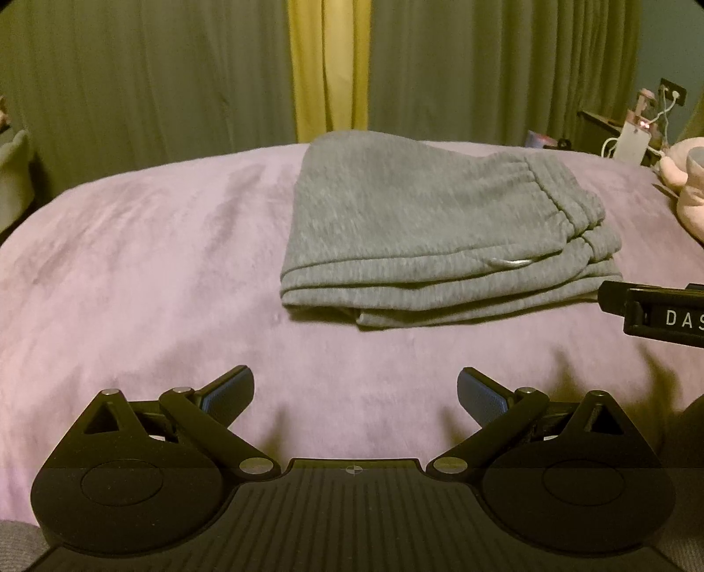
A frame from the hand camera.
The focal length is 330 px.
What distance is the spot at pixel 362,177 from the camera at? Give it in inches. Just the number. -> 13.8
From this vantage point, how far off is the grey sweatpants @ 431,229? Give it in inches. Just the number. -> 12.1
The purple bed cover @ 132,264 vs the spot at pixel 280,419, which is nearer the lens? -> spot at pixel 280,419
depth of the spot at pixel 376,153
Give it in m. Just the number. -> 0.385
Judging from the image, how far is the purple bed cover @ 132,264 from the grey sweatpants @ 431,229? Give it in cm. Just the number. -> 36.9
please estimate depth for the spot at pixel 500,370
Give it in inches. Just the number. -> 10.4
